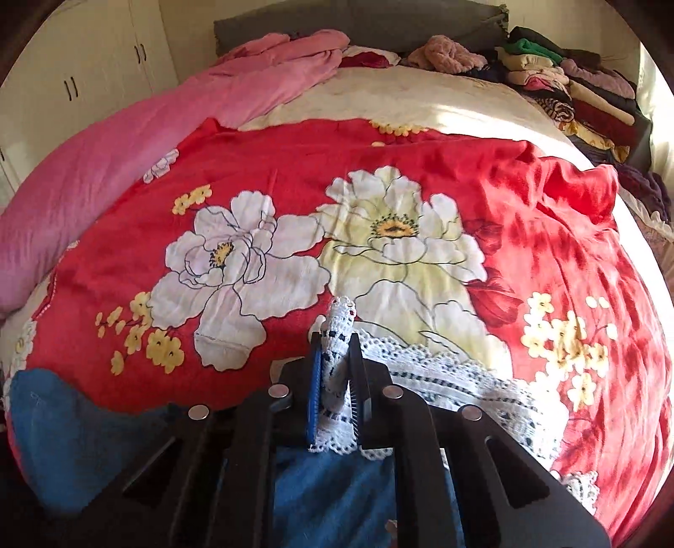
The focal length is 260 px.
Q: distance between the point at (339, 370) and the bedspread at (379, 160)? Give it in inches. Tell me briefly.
Somewhere around 8.6 inches.

